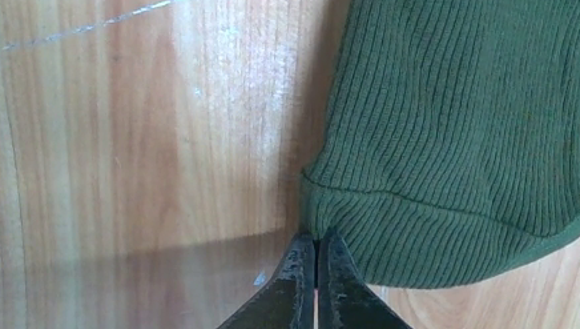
Depth check: is the spot at (502, 127) in front of the spot at (76, 49) from the camera's point of view? no
Could you check if the spot at (487, 40) is closer to the camera than 13 in? yes
the depth at the spot at (218, 65)? 5.0 in
Tell me how far into the scene the spot at (330, 77) sits, measured from the camera. 5.4 in
The spot at (394, 131) is how far from the camera? 5.6 in
Can you estimate how far the spot at (394, 131) is from the spot at (487, 40)? 1.3 in
